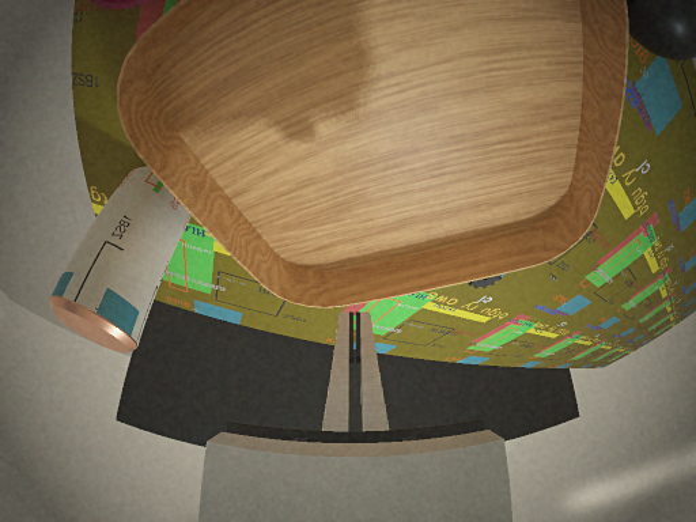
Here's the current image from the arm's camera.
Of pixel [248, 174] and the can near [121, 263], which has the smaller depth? the can near [121, 263]
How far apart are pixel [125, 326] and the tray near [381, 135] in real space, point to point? 0.183 meters
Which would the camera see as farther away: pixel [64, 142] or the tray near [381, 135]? pixel [64, 142]
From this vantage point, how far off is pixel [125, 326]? 0.119 meters
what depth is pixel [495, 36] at 0.100 meters
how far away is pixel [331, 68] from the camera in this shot 0.123 meters
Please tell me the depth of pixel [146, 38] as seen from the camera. 0.073 meters
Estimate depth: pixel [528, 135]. 0.144 meters
